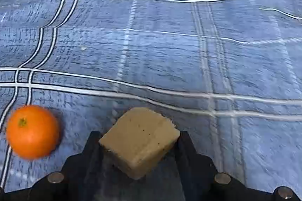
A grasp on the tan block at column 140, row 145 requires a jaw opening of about 0.034 m.
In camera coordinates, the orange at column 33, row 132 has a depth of 0.112 m.
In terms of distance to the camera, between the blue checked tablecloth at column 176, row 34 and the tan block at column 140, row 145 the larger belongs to the blue checked tablecloth.
